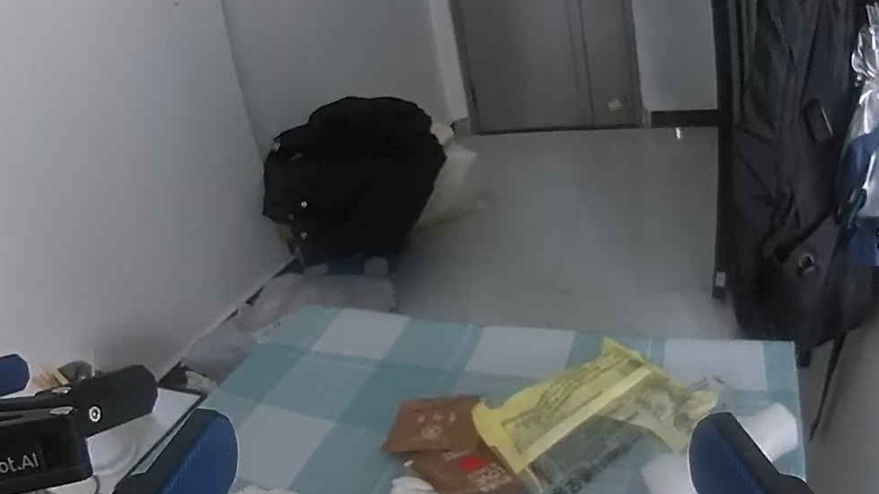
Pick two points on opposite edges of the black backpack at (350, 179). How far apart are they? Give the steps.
True span ~ 45.1 cm
Edges: (265, 187), (439, 171)
Apparent span = sqrt((439 - 265)**2 + (187 - 171)**2) = 175 px
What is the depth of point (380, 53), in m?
2.054
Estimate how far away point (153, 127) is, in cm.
107.0
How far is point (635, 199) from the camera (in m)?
1.732
